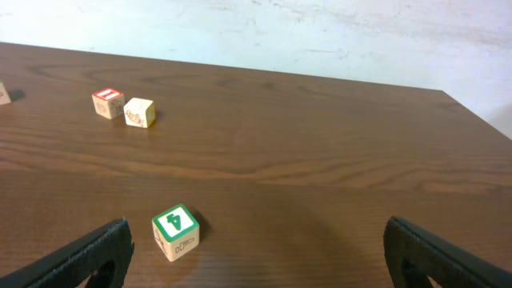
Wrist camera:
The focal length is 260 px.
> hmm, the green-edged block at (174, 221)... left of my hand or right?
Confirmed: left.
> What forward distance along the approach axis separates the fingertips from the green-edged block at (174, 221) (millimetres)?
Roughly 100 mm.
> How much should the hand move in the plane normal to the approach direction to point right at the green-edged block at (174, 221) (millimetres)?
Go 68 mm to the left and 81 mm down.
